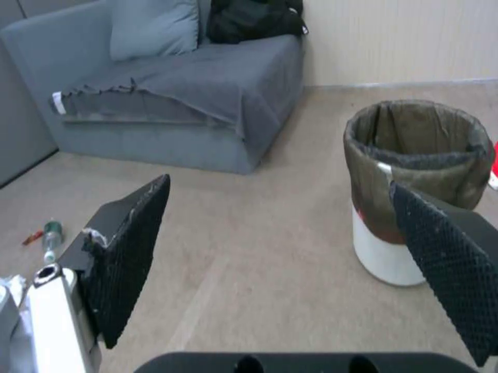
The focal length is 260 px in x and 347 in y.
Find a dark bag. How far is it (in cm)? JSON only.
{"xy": [236, 21], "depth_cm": 124.2}
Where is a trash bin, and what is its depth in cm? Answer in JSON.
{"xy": [426, 145], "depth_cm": 59.4}
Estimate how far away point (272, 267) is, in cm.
69.2
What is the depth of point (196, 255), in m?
0.775
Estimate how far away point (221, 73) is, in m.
0.938
